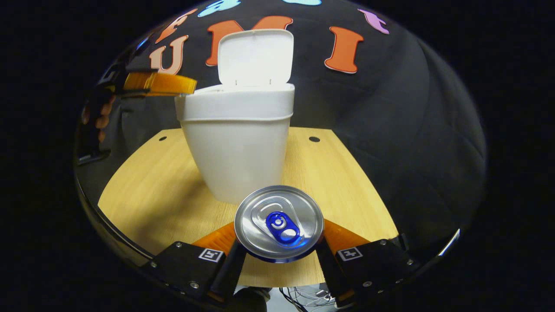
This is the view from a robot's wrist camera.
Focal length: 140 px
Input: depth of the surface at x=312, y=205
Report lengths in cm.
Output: That's 11.5 centimeters.
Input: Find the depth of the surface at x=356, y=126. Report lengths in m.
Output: It's 0.608 meters away.
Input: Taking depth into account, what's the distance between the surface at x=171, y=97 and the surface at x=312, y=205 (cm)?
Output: My estimate is 83.5 centimeters.
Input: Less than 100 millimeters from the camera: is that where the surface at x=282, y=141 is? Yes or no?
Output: no
